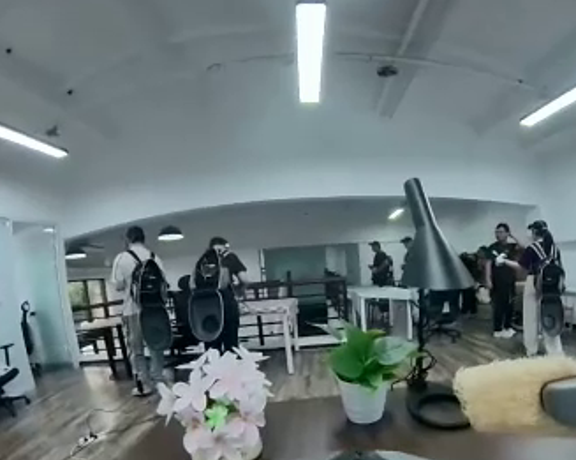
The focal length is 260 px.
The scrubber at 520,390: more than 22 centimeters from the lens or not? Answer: no
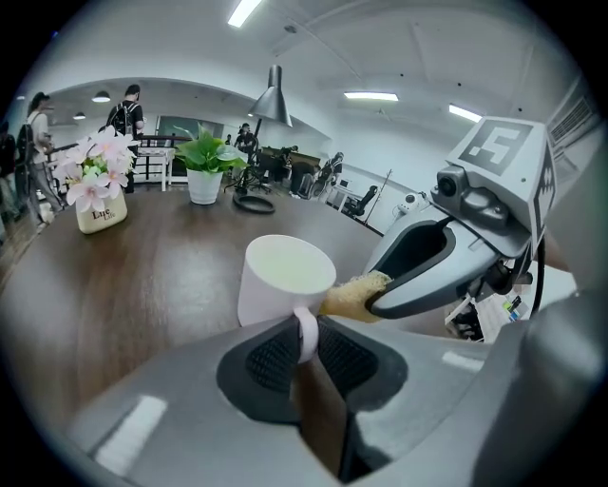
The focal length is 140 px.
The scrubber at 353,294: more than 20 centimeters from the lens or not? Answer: no
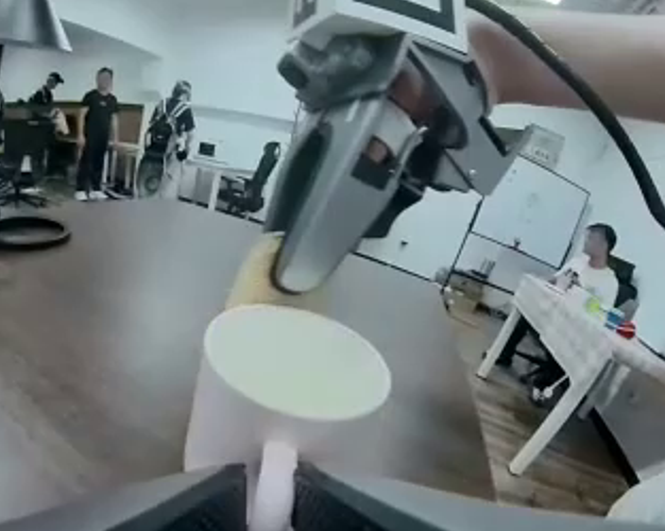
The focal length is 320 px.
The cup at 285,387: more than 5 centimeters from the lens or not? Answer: yes
